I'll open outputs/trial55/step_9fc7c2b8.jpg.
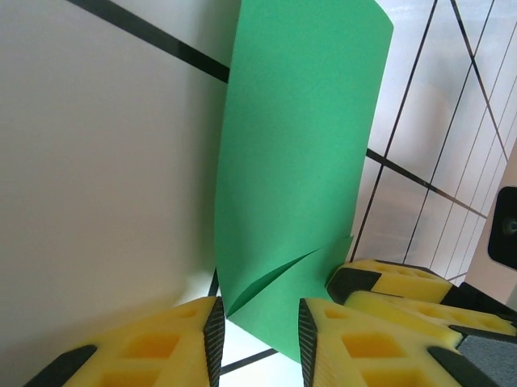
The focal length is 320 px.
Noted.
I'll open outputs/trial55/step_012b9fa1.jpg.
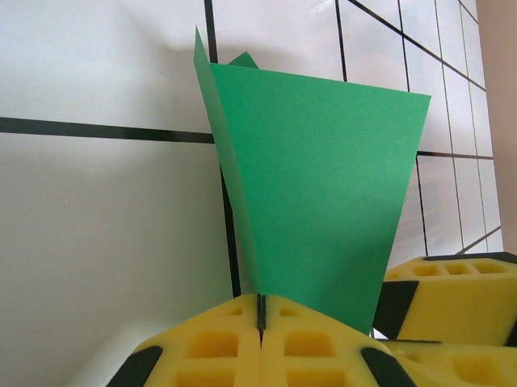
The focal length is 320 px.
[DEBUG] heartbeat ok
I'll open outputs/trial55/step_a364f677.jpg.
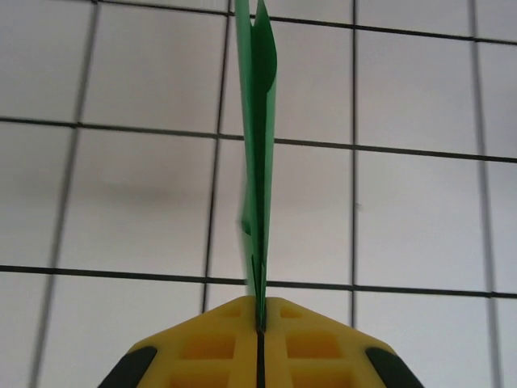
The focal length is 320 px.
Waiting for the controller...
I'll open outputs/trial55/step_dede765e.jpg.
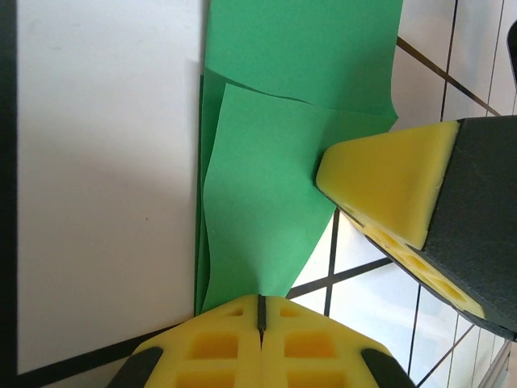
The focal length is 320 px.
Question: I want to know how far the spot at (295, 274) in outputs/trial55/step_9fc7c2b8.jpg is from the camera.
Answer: About 13.4 centimeters

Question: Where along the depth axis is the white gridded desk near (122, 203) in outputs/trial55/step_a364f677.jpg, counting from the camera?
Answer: About 21.7 centimeters

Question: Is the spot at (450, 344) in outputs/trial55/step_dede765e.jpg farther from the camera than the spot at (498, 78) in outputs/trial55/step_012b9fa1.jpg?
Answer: No

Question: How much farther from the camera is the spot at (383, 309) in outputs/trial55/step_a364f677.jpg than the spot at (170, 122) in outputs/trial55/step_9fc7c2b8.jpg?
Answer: 13.8 centimeters

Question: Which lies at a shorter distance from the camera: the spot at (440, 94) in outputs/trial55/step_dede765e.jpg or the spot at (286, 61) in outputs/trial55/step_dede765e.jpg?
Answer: The spot at (286, 61) in outputs/trial55/step_dede765e.jpg

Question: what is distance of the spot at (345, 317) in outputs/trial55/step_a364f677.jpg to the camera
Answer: About 21.3 centimeters

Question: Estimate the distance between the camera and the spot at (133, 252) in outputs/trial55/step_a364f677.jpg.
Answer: About 21.2 centimeters

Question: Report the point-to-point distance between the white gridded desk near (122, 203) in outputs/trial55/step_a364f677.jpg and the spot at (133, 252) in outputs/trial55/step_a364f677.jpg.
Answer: About 3.4 centimeters

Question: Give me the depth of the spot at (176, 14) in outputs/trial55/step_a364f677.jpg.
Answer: About 24.3 centimeters

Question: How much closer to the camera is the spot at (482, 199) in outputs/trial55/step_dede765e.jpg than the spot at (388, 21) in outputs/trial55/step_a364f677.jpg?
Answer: 17.6 centimeters

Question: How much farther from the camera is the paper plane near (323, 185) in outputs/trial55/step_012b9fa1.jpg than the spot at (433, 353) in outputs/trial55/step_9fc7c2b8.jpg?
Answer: 4.8 centimeters

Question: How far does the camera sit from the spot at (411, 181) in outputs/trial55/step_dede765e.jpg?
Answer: About 8.3 centimeters

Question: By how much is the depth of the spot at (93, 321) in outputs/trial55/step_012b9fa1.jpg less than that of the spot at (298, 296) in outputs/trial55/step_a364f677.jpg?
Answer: 12.3 centimeters

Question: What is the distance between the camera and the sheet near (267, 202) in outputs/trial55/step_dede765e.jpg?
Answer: About 9.4 centimeters

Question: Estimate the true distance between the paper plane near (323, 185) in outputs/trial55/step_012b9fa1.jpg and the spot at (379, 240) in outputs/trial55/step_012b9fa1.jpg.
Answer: About 3.0 centimeters

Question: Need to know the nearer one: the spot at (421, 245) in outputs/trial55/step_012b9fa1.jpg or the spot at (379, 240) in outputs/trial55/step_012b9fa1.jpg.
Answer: The spot at (379, 240) in outputs/trial55/step_012b9fa1.jpg

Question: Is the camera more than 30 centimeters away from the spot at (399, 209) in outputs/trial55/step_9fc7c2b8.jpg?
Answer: No

